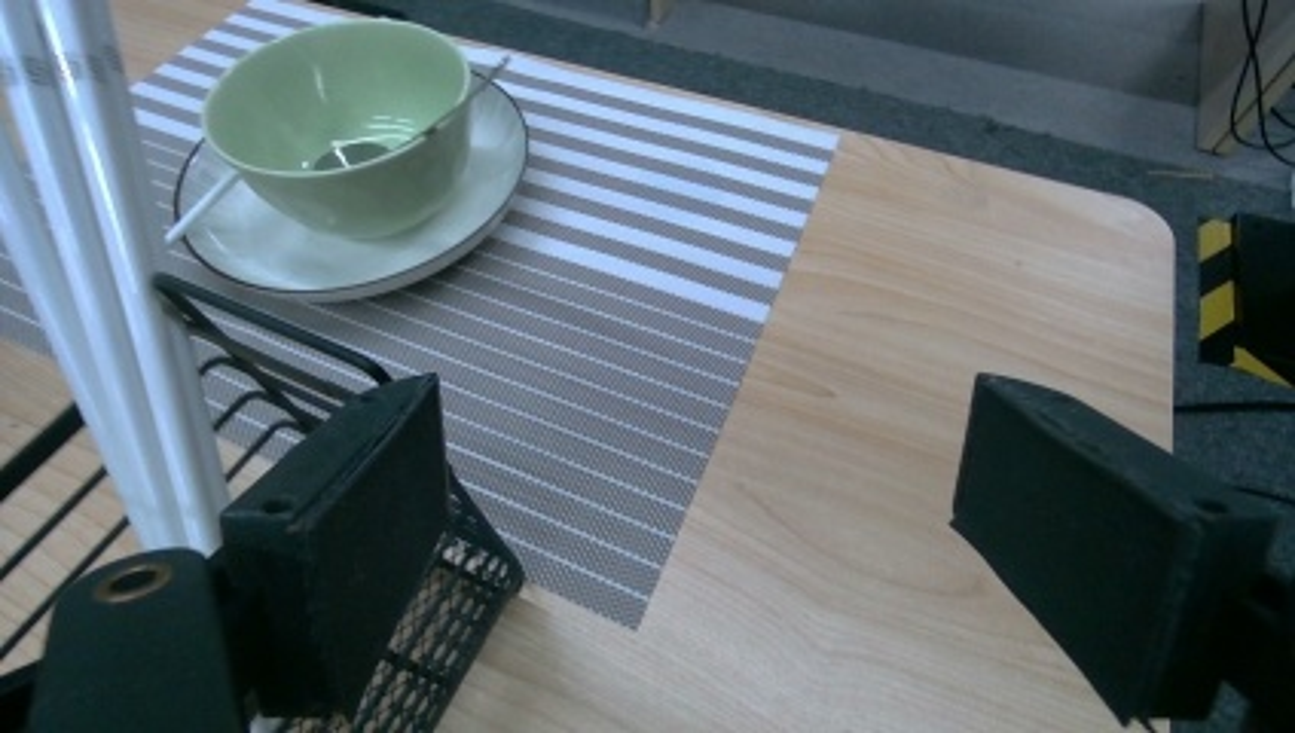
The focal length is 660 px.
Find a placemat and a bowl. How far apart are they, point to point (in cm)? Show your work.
Placemat: at (581, 331), depth ≈ 31.8 cm
Bowl: at (358, 80), depth ≈ 35.5 cm
Offset in the image plane ≈ 18.5 cm
Depth offset = 35.5 - 31.8 = 3.7 cm
Total distance = √(offset in the image plane² + depth offset²) = √(18.5² + 3.7²) = 18.9 cm
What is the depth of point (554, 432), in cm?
28.9
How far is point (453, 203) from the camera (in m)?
0.345
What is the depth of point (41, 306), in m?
0.141
